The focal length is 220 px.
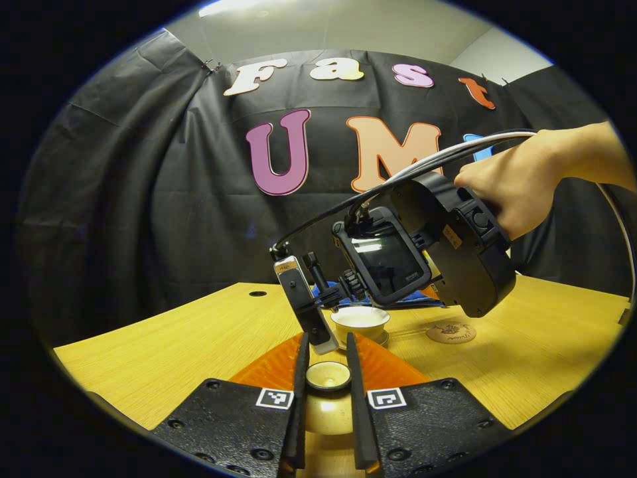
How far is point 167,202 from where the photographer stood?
2.034ft

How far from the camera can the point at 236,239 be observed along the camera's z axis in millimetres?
708

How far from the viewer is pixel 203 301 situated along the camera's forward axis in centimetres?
49.6

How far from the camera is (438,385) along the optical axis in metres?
0.056

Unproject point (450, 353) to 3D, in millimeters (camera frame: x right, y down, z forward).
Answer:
(183, 181, 212)

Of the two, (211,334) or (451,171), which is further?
(451,171)

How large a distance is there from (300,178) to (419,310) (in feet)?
1.812

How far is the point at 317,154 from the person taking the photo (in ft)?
2.124

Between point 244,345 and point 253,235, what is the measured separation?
481 millimetres

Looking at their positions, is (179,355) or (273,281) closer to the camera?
(179,355)

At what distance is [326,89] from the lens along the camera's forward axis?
2.070 ft

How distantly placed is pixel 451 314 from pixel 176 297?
2.792 feet

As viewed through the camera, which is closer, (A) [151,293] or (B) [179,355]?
(B) [179,355]

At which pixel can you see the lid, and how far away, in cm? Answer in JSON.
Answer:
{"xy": [328, 376], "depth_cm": 9.1}

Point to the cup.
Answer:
(359, 320)

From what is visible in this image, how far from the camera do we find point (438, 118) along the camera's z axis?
0.584 m

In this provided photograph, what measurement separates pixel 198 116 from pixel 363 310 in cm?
97.2

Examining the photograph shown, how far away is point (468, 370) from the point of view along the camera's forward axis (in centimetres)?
16.1

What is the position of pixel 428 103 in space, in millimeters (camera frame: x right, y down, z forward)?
(417, -611, 584)
